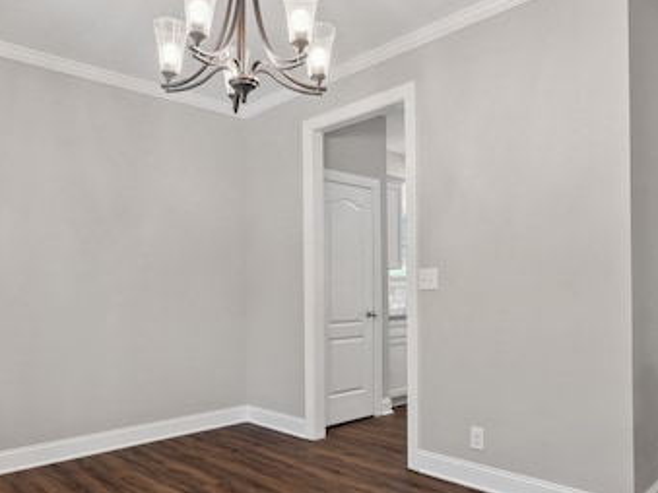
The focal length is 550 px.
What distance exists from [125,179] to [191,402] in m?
1.87

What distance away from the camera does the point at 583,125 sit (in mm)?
2937

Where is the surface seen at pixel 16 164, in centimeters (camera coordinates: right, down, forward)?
(-209, -54, 359)

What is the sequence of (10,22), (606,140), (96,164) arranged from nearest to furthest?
(606,140) < (10,22) < (96,164)

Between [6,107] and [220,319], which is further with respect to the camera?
[220,319]

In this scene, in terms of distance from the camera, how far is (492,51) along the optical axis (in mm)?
3336

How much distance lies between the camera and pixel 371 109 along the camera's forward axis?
13.1 ft

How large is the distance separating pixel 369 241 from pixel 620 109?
253 cm

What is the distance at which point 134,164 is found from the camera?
4233 millimetres

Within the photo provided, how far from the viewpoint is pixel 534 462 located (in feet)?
9.67

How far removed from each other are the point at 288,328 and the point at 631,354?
253 cm

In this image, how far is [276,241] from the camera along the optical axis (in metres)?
4.64

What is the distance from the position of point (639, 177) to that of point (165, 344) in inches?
133

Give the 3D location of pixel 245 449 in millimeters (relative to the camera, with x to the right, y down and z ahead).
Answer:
(-631, 1521, 3919)

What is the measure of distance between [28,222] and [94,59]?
1.24m

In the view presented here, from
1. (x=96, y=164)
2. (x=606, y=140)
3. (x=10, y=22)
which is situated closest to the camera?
(x=606, y=140)

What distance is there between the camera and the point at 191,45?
6.86ft

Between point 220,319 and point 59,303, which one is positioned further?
point 220,319

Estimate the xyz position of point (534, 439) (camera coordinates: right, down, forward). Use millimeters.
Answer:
(1109, 1059, 2961)

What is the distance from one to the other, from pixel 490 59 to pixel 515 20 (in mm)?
223

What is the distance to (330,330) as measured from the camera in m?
4.56

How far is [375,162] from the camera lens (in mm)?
5214
